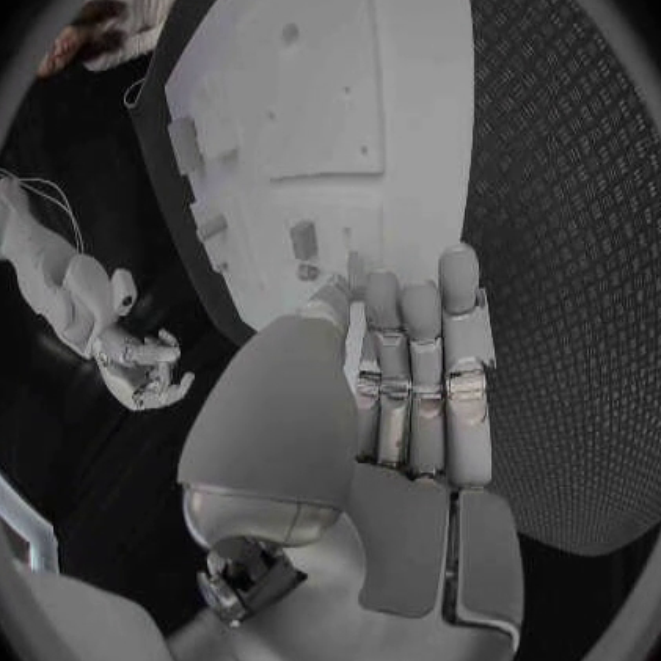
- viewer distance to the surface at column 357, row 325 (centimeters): 20
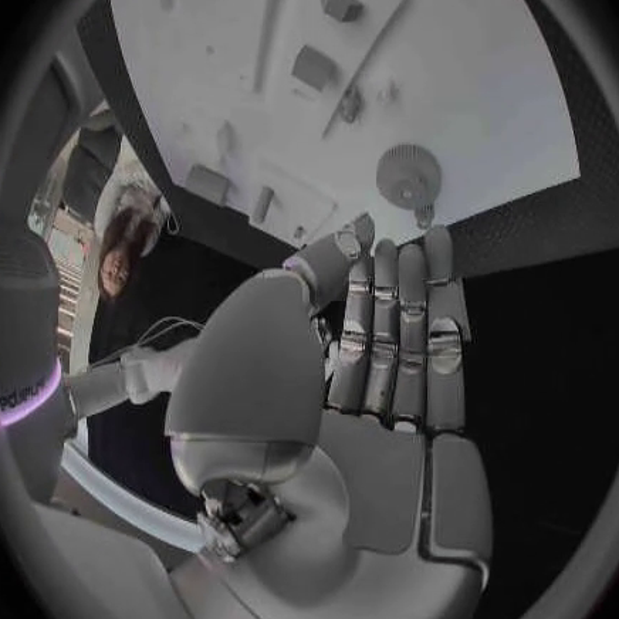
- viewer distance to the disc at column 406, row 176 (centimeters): 13
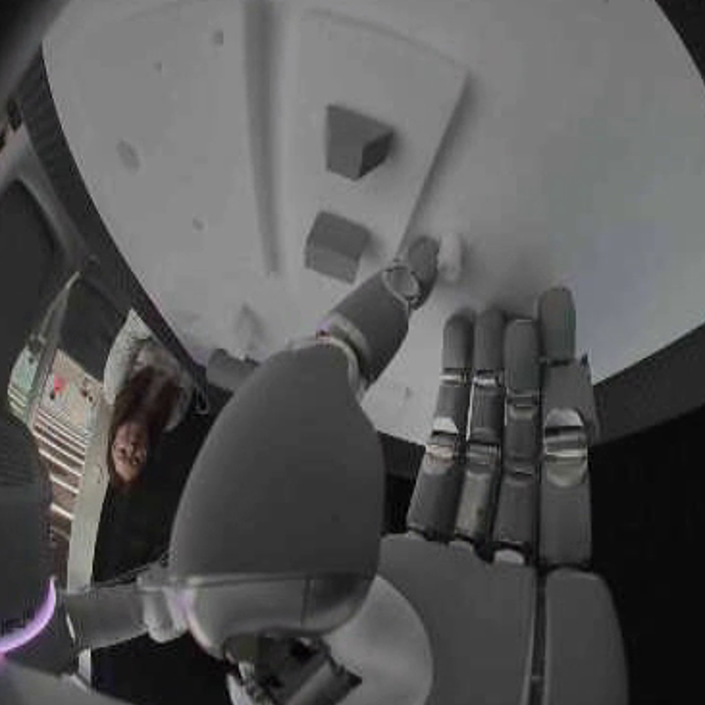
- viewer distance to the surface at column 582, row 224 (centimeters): 7
